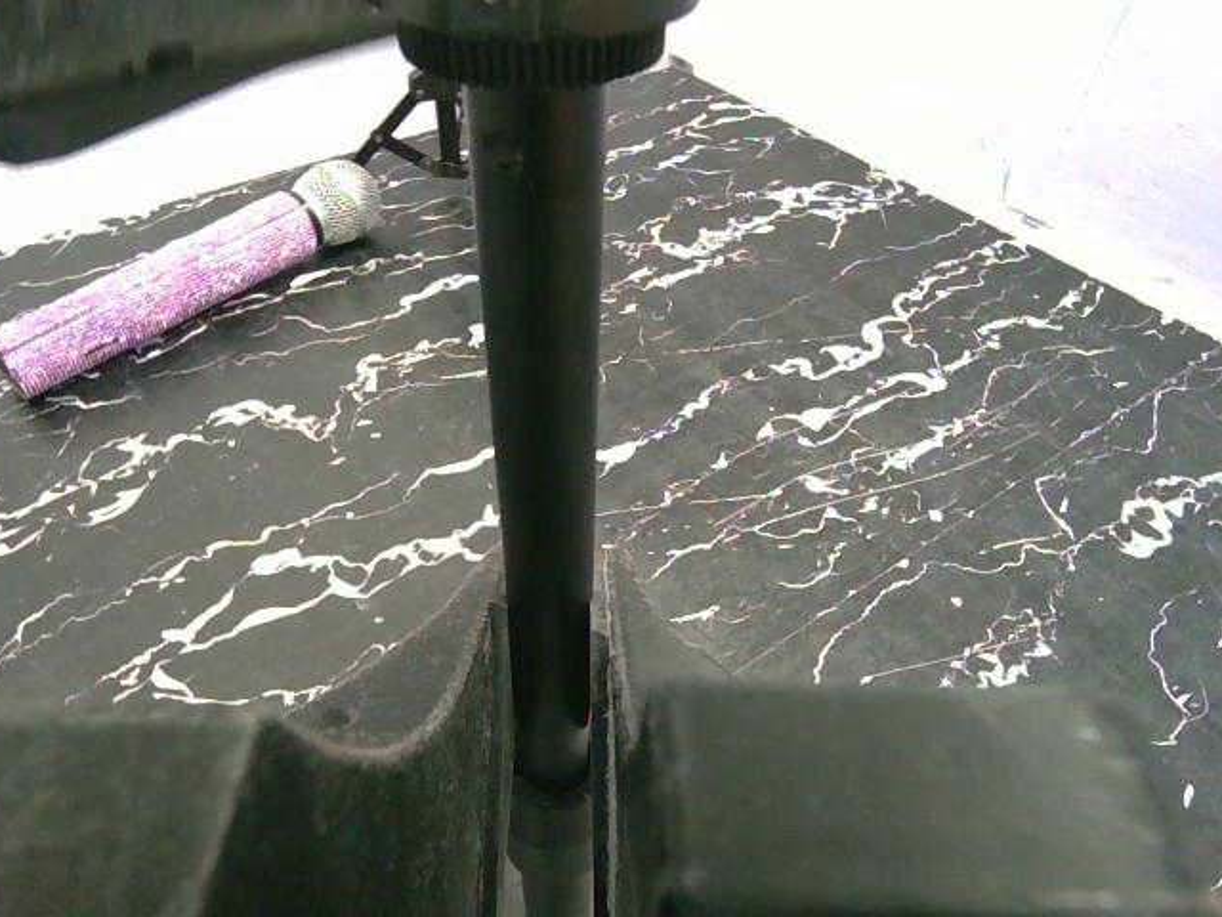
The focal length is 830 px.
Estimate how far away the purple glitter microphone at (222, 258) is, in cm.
46.3
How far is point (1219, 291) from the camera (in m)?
0.496
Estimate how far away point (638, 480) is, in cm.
39.7
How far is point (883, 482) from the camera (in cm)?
39.9
